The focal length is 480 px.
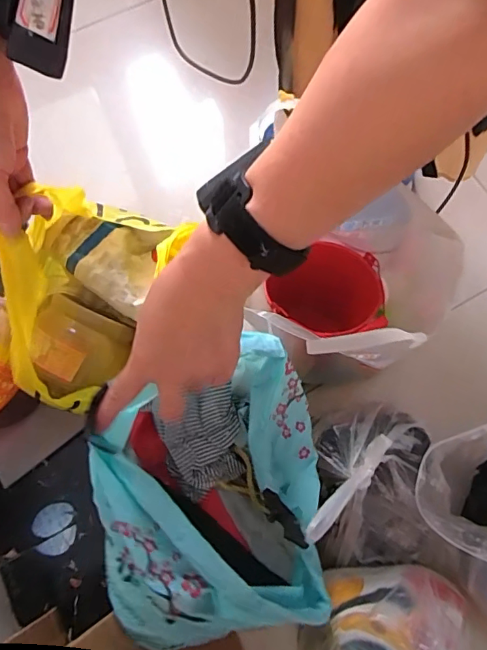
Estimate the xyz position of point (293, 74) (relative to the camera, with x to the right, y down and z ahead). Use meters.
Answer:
(0.065, -0.326, 0.628)

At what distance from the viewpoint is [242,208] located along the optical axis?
11.19 inches

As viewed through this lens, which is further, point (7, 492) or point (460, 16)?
point (7, 492)

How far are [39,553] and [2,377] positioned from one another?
25.3cm

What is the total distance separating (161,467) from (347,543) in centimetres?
25.5

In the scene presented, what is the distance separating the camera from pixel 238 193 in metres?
0.285

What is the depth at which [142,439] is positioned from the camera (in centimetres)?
45.9

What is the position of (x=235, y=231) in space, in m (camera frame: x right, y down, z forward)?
(-0.005, -0.056, 0.290)

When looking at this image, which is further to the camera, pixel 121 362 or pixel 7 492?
pixel 7 492

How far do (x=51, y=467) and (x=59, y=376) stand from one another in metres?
0.221

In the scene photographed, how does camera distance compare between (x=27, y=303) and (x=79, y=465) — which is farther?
(x=79, y=465)

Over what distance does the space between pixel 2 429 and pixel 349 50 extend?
63.9 cm

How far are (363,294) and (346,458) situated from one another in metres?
0.198

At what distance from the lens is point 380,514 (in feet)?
1.929

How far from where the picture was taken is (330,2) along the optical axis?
550 millimetres

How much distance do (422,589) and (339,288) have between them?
1.192ft

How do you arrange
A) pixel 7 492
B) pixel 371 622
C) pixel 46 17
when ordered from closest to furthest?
pixel 46 17 → pixel 371 622 → pixel 7 492

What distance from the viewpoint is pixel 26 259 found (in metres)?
0.417

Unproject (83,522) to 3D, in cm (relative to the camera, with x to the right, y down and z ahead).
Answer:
(-21.6, 26.5, 64.6)

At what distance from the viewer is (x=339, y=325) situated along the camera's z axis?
1.984 feet

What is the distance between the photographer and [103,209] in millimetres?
534

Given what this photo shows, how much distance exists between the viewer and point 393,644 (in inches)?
19.00

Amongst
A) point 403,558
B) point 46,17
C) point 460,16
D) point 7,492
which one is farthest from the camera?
point 7,492
